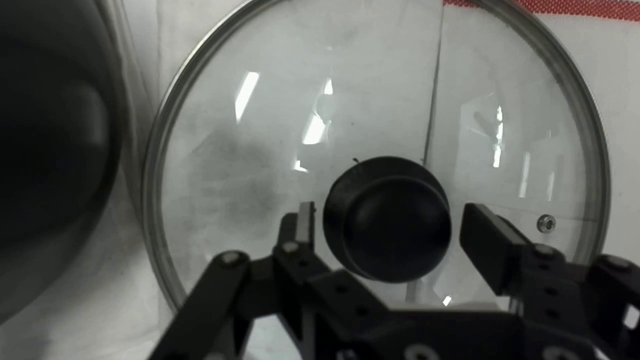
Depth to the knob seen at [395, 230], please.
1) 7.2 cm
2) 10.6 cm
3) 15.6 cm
3) 15.6 cm
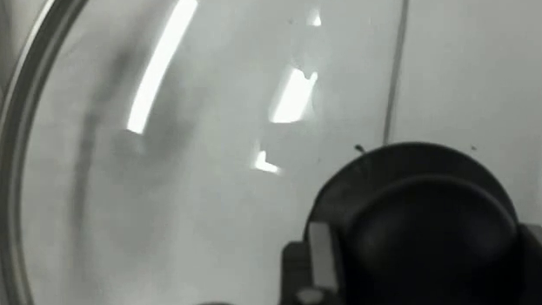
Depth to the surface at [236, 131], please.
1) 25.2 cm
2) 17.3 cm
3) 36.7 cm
1) 25.2 cm
